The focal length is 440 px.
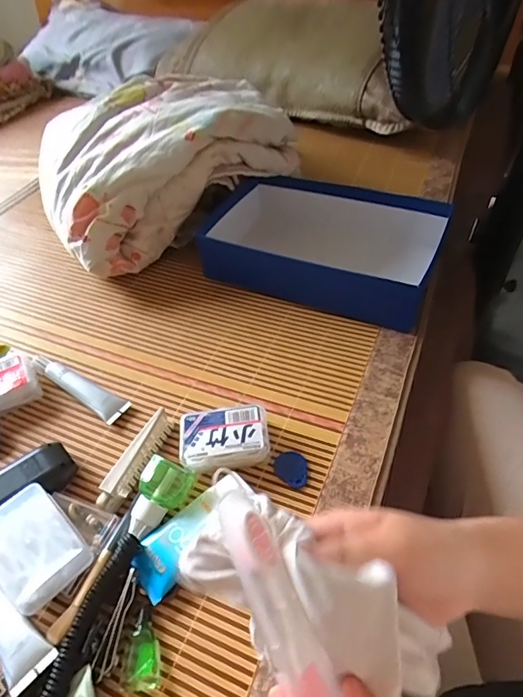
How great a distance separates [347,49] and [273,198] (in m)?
0.278

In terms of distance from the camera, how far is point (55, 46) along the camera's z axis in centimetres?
109.5

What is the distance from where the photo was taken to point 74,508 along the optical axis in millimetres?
400

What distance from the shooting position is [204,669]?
320 millimetres

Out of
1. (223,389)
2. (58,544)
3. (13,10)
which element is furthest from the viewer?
(13,10)

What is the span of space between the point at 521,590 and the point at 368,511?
0.356 feet

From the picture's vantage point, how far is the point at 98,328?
572mm

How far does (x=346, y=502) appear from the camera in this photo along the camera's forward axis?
0.393 meters

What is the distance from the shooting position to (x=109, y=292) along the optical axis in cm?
61.5

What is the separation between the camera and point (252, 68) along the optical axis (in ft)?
2.727

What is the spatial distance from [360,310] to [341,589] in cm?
37.3

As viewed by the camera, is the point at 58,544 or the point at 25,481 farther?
the point at 25,481

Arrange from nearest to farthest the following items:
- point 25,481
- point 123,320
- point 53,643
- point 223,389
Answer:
point 53,643 < point 25,481 < point 223,389 < point 123,320

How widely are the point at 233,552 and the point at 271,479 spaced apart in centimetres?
19.3

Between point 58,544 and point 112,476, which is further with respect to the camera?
point 112,476

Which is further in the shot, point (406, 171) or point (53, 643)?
point (406, 171)

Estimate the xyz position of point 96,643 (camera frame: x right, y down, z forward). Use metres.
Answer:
(-0.119, 0.212, 0.319)

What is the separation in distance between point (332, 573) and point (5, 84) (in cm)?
125.6

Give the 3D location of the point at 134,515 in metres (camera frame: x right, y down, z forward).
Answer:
(-0.110, 0.145, 0.385)

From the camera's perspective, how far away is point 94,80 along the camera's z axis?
103.8 centimetres

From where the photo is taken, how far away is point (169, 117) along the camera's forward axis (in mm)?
550

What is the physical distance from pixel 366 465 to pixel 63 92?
3.830 ft

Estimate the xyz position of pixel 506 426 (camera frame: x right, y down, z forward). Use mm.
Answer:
(275, 88, 497)
